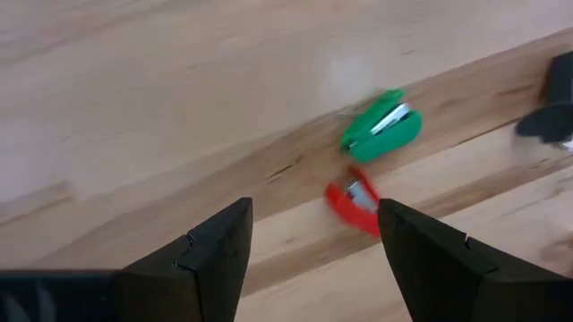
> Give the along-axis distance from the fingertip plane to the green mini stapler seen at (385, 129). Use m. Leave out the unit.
0.043
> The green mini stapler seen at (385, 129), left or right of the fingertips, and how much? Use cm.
3.7 right
